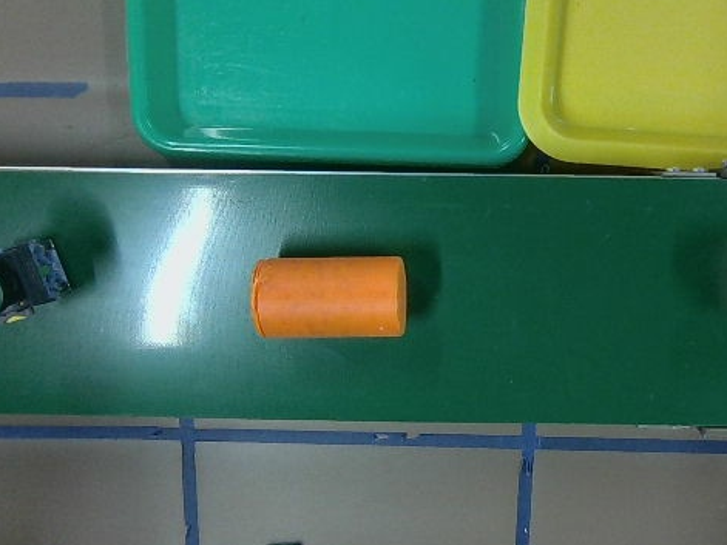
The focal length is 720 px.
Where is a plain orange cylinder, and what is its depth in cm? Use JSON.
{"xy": [303, 297], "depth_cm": 38.8}
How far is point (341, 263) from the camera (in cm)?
39.5
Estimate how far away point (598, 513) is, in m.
0.52
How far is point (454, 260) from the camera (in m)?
0.42
